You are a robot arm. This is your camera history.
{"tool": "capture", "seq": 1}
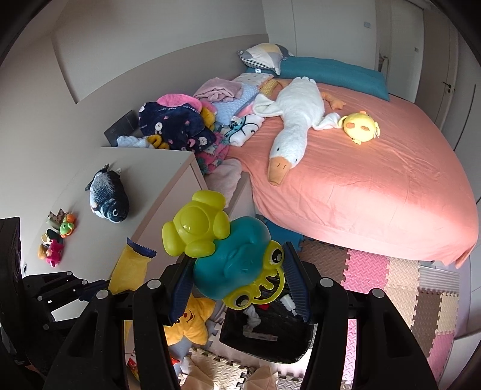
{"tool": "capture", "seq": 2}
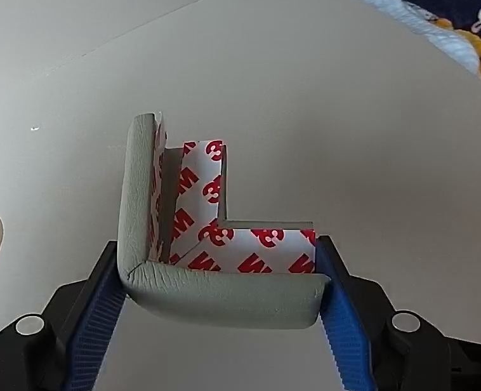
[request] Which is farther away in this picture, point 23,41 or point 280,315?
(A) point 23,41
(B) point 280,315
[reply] A
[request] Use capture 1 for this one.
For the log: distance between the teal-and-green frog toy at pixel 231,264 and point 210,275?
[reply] 0.012 m
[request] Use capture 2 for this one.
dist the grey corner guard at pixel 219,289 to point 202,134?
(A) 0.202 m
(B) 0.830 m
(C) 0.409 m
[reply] A
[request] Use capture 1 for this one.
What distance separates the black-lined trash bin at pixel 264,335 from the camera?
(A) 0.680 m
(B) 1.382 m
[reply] A
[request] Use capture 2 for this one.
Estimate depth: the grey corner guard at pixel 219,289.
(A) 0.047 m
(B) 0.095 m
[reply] B
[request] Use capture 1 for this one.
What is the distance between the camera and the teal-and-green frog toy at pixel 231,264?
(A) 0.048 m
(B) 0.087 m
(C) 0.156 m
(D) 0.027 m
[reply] B
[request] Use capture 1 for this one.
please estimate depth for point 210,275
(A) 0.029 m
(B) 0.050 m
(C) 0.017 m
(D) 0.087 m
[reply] D
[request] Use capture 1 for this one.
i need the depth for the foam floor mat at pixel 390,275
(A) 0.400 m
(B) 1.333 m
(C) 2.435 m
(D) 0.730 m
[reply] D
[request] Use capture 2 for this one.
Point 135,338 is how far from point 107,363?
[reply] 0.023 m
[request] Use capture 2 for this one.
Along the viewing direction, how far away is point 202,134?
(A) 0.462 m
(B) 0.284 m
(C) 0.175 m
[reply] B
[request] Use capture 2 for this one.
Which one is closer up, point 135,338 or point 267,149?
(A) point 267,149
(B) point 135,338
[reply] B
